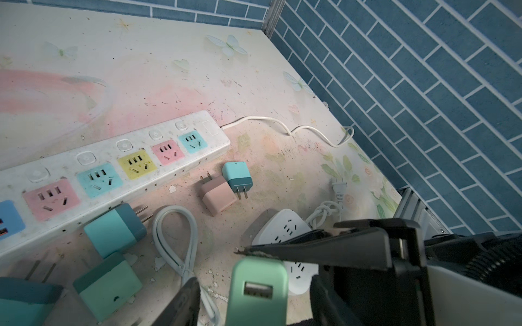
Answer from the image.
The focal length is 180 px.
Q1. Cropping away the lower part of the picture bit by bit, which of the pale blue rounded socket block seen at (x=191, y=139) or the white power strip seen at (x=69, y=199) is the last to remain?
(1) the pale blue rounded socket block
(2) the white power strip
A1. (1)

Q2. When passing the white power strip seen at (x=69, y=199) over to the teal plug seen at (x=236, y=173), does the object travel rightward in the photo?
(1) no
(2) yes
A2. (2)

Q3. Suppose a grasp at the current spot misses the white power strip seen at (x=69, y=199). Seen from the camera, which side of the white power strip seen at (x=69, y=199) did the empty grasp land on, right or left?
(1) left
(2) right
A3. (2)

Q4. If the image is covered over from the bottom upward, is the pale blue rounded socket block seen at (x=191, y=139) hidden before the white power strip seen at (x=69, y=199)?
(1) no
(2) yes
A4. (1)

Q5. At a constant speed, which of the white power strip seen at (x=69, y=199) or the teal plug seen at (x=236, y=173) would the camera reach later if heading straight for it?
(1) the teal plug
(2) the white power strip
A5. (1)

